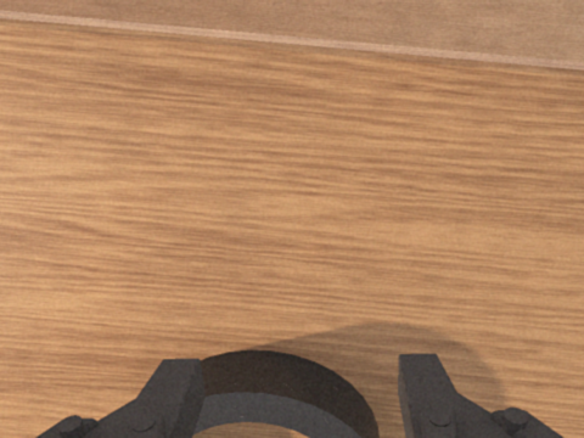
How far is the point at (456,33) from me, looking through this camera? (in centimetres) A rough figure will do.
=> 101 centimetres.
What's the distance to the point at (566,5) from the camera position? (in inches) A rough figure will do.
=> 38 inches.
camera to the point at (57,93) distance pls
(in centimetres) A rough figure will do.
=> 17 centimetres.
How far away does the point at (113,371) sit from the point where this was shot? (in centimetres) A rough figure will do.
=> 22 centimetres.
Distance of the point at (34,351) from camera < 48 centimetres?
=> Yes.
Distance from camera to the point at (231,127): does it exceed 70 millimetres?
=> Yes.
